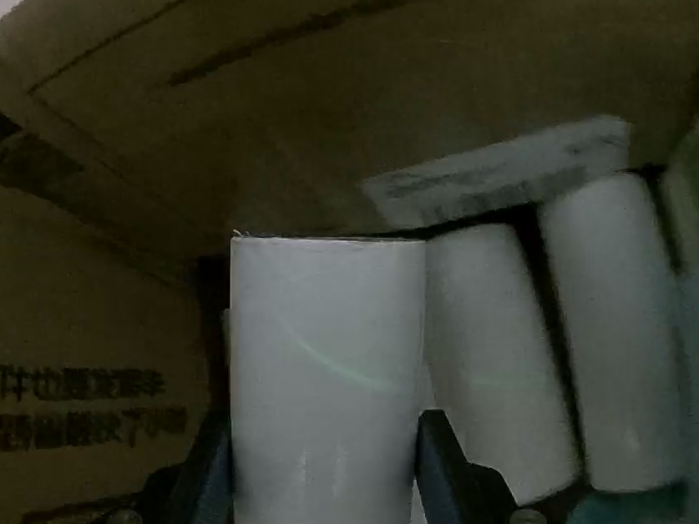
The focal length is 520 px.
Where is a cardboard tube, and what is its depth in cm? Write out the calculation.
Location: (325, 318)
Opposite edges: (233, 439), (413, 444)
Size in pixels = √((413 − 233)² + (444 − 439)²) = 180 px
Physical size ≈ 3.7 cm
Distance from the camera = focal length × physical size / size in pixels = 520 × 3.7 / 180 = 10.7 cm
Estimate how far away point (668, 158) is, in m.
0.134
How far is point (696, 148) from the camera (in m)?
0.114
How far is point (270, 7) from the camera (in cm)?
8.4
